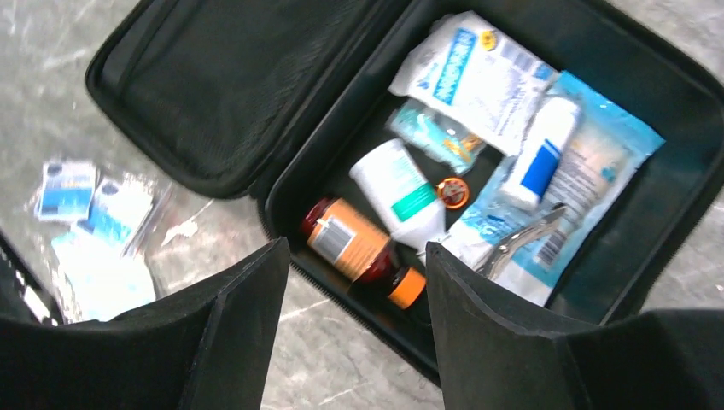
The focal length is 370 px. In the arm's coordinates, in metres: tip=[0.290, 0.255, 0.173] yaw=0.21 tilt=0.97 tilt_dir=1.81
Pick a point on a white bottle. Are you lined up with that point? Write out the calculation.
White bottle: at (398, 191)
Spot straight below the gripper: (367, 245)
Offset right in the image ≈ 0.021 m
Offset up in the image ≈ 0.038 m
Image right, in the arm's axes = (cos(yaw), sin(yaw)) = (cos(0.21), sin(0.21)) = (0.978, 0.208)
Image up, in the arm's axes = (-sin(yaw), cos(yaw)) = (-0.208, 0.978)
Move = offset right * image right + offset up * image up = 0.021 * (0.978, 0.208) + 0.038 * (-0.208, 0.978) = (0.013, 0.042) m
New position = tip + move = (0.290, 0.255) + (0.013, 0.042) = (0.303, 0.297) m
Length of the move = sqrt(0.013^2 + 0.042^2) = 0.044 m
Lined up (within 0.02 m)? 0.044 >= 0.02, so no
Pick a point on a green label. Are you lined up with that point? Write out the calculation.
Green label: at (421, 196)
Spot straight below the gripper: (367, 245)
Offset right in the image ≈ 0.038 m
Offset up in the image ≈ 0.035 m
Image right, in the arm's axes = (cos(yaw), sin(yaw)) = (cos(0.21), sin(0.21)) = (0.978, 0.208)
Image up, in the arm's axes = (-sin(yaw), cos(yaw)) = (-0.208, 0.978)
Move = offset right * image right + offset up * image up = 0.038 * (0.978, 0.208) + 0.035 * (-0.208, 0.978) = (0.030, 0.042) m
New position = tip + move = (0.290, 0.255) + (0.030, 0.042) = (0.320, 0.297) m
Length of the move = sqrt(0.030^2 + 0.042^2) = 0.052 m
Lined up (within 0.02 m)? 0.052 >= 0.02, so no
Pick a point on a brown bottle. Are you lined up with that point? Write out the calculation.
Brown bottle: at (345, 238)
Spot straight below the gripper: (367, 245)
Offset right in the image ≈ -0.016 m
Offset up in the image ≈ 0.005 m
Image right, in the arm's axes = (cos(yaw), sin(yaw)) = (cos(0.21), sin(0.21)) = (0.978, 0.208)
Image up, in the arm's axes = (-sin(yaw), cos(yaw)) = (-0.208, 0.978)
Move = offset right * image right + offset up * image up = -0.016 * (0.978, 0.208) + 0.005 * (-0.208, 0.978) = (-0.017, 0.002) m
New position = tip + move = (0.290, 0.255) + (-0.017, 0.002) = (0.273, 0.257) m
Length of the move = sqrt((-0.017)^2 + 0.002^2) = 0.017 m
Lined up (within 0.02 m)? 0.017 < 0.02, so yes
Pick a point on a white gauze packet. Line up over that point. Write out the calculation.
White gauze packet: at (475, 77)
Spot straight below the gripper: (367, 245)
Offset right in the image ≈ 0.083 m
Offset up in the image ≈ 0.129 m
Image right, in the arm's axes = (cos(yaw), sin(yaw)) = (cos(0.21), sin(0.21)) = (0.978, 0.208)
Image up, in the arm's axes = (-sin(yaw), cos(yaw)) = (-0.208, 0.978)
Move = offset right * image right + offset up * image up = 0.083 * (0.978, 0.208) + 0.129 * (-0.208, 0.978) = (0.054, 0.143) m
New position = tip + move = (0.290, 0.255) + (0.054, 0.143) = (0.344, 0.398) m
Length of the move = sqrt(0.054^2 + 0.143^2) = 0.153 m
Lined up to begin with (within 0.02 m)? 0.153 >= 0.02, so no
